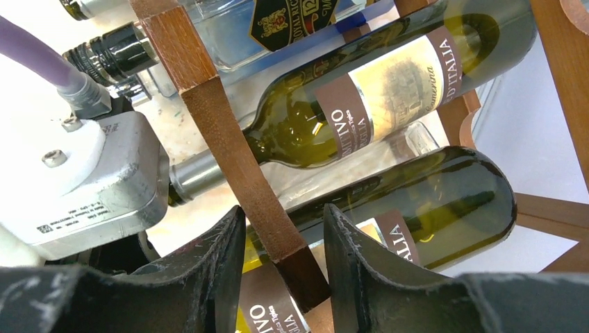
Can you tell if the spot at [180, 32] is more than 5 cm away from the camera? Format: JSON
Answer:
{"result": true}
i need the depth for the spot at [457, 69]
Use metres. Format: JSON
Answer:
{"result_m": 0.170}
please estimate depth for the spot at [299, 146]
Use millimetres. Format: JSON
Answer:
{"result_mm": 162}
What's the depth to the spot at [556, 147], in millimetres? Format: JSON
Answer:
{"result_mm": 386}
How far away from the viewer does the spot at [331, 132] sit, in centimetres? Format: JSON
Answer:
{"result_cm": 15.9}
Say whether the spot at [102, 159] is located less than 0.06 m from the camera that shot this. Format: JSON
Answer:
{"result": false}
